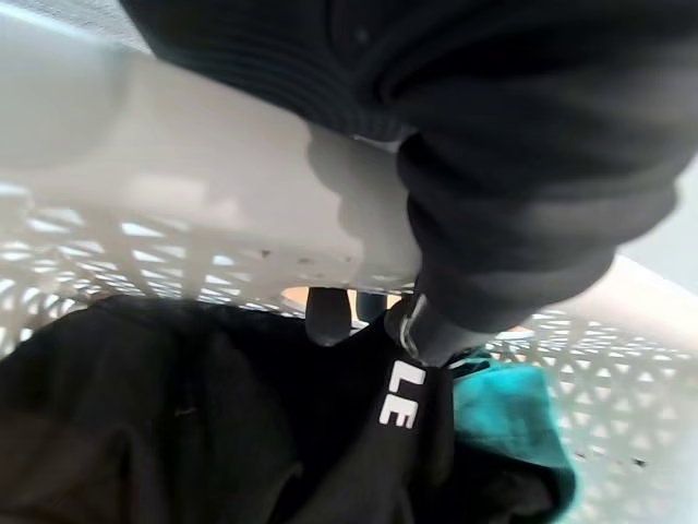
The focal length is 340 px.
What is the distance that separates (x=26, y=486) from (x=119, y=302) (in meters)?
0.08

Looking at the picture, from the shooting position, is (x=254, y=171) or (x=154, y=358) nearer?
(x=254, y=171)

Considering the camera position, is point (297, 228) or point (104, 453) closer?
point (297, 228)

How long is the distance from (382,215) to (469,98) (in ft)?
0.11

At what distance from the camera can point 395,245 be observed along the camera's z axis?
0.262 ft

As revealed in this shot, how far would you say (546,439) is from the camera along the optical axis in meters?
0.18

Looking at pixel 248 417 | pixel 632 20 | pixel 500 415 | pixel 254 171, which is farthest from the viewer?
pixel 500 415

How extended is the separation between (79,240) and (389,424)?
11.5 cm

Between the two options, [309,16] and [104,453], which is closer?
[309,16]

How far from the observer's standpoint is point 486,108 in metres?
0.04

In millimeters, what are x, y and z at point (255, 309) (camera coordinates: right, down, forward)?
(-50, 14, 169)

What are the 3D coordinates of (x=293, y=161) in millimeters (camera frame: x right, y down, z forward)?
(-12, -23, 66)

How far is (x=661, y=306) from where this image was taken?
0.379 feet

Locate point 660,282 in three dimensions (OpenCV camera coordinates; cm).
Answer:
(10.1, 0.0, 11.3)

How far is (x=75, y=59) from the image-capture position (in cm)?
5.0

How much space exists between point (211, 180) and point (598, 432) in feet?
0.82

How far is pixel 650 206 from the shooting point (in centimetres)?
5.1

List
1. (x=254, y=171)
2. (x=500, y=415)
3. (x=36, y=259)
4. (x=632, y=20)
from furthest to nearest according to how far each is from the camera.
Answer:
(x=500, y=415), (x=36, y=259), (x=254, y=171), (x=632, y=20)

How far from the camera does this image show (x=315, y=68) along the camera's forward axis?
0.06 metres

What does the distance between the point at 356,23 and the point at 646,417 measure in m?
0.26

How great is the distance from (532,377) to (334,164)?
0.18 meters

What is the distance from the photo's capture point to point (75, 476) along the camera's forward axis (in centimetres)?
11.8

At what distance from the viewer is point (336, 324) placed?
0.13 meters
